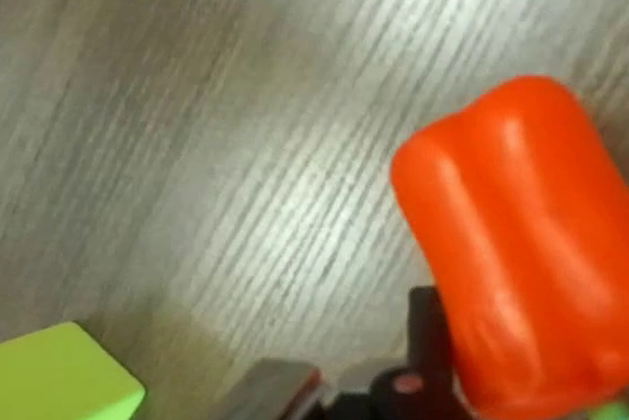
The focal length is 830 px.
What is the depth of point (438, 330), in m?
0.15
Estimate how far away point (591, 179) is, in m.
0.15
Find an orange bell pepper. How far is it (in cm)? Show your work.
Pixel: (574, 301)
Opposite edges: (455, 114), (613, 396)
Apparent span = sqrt((613 - 455)^2 + (396 - 114)^2) = 323 px
Real span ≈ 5.7 cm
Distance = focal length * real span / apparent span = 830 * 5.7 / 323 = 14.6 cm
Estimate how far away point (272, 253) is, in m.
0.21
